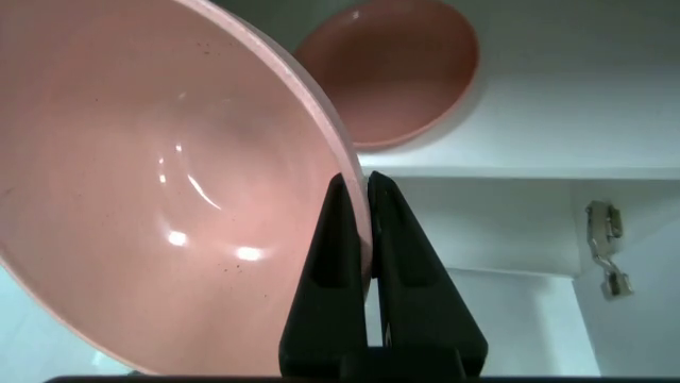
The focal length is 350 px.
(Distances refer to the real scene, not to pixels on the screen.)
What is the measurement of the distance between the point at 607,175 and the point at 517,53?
122 millimetres

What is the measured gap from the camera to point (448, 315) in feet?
0.232

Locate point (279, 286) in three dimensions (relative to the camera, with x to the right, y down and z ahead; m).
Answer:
(-0.025, 0.042, 0.153)

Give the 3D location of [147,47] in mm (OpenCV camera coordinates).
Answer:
(-71, -55, 129)

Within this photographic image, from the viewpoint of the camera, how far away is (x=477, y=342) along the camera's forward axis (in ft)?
0.212

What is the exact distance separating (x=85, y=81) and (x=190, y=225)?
0.245 ft

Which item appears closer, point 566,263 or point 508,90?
point 508,90

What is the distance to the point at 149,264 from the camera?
16.1 cm

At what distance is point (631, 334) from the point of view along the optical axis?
340 millimetres

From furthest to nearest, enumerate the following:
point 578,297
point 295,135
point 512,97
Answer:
1. point 578,297
2. point 512,97
3. point 295,135

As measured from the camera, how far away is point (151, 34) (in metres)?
0.123

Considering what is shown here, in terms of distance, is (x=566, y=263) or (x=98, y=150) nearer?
(x=98, y=150)

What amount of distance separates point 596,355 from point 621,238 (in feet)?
0.567

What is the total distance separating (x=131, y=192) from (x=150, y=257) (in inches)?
1.27

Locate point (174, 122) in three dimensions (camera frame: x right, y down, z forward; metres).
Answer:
(-0.073, -0.032, 0.156)

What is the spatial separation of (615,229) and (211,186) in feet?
1.306

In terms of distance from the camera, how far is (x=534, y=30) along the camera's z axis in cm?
28.9

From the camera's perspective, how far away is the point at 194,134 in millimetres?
158

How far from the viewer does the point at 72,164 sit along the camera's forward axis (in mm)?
147

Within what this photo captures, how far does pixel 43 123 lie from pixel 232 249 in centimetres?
9.2

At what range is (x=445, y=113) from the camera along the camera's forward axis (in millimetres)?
254

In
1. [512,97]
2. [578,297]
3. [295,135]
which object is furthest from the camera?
[578,297]
